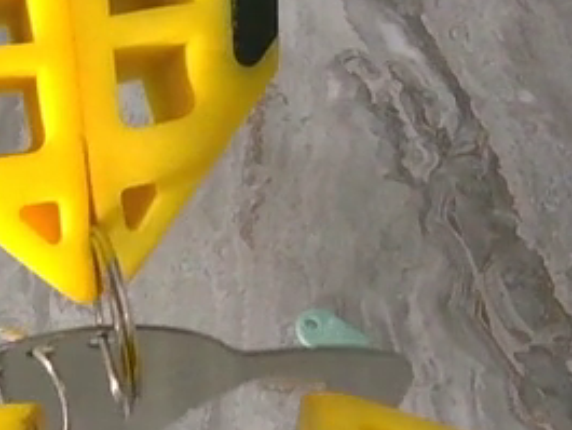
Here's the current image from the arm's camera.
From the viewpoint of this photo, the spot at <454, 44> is 53.8 cm away.
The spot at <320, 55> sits 51.2 cm from the camera.
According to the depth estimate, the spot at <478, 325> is 41.6 cm from the camera.
